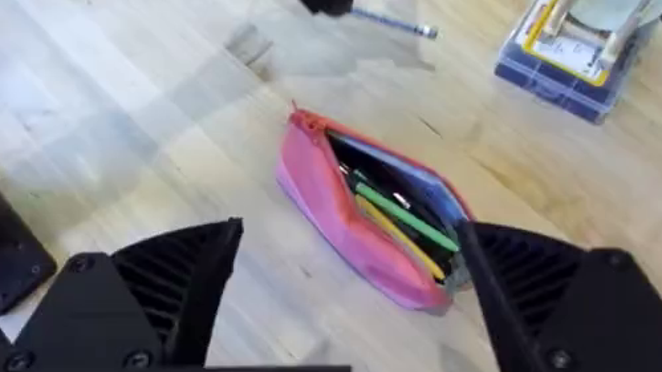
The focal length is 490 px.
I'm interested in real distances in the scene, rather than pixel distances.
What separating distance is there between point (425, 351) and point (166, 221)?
0.951 feet

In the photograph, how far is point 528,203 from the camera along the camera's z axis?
503 mm

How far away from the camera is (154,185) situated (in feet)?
1.722

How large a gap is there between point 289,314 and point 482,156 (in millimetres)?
264

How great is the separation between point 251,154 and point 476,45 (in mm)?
301

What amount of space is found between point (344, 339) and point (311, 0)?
321 millimetres

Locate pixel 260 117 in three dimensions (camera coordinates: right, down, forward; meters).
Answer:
(-0.079, -0.078, 0.553)

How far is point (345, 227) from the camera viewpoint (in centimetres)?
43.9

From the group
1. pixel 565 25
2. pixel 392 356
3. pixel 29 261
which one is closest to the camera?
pixel 392 356

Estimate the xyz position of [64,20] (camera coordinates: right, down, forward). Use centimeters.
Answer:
(-33.2, -20.6, 61.3)

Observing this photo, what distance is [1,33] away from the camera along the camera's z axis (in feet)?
1.992

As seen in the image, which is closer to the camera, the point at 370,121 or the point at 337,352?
the point at 337,352

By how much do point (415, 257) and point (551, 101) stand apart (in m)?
0.276

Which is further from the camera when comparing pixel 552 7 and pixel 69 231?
pixel 552 7

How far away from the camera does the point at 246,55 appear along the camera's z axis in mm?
586

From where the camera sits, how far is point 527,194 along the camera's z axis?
0.507 metres

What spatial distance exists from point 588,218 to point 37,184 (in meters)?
0.583

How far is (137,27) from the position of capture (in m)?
0.607

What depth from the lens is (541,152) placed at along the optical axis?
1.724 ft

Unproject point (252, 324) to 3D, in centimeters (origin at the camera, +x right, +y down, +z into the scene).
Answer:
(-7.4, 13.3, 46.6)

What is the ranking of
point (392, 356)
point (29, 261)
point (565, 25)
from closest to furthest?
point (392, 356) < point (29, 261) < point (565, 25)

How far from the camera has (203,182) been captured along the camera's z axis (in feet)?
1.718

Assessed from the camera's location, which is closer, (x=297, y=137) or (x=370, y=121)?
(x=297, y=137)
